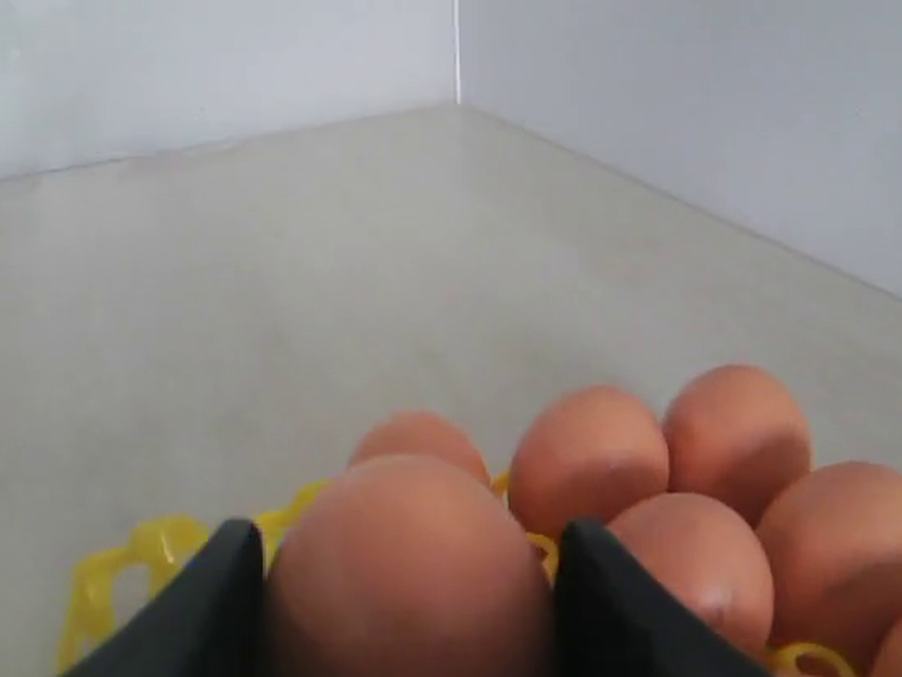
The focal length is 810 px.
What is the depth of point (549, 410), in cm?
22.9
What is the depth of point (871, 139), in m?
0.403
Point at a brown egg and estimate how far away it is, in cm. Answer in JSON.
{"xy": [407, 667], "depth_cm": 9.2}
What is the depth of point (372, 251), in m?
0.505
